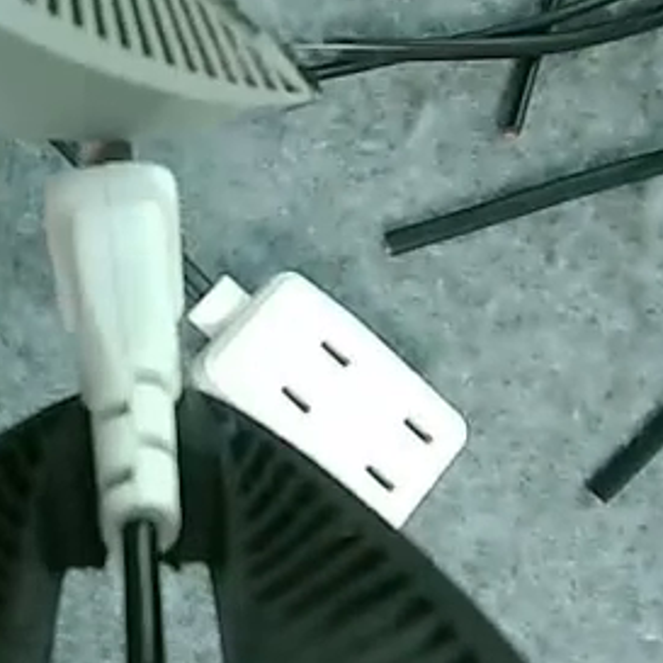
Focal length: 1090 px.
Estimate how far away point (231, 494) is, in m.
0.108
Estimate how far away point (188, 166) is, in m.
0.227
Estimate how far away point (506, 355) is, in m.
0.229
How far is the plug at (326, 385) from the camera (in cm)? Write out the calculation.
True size ≈ 5.5 cm
Edges: (205, 299), (444, 470)
Size in the image = sqrt((444 - 205)^2 + (470 - 299)^2) = 294 px
Distance from the camera = focal length * true size / size in the image = 1090 * 5.5 / 294 = 20.4 cm
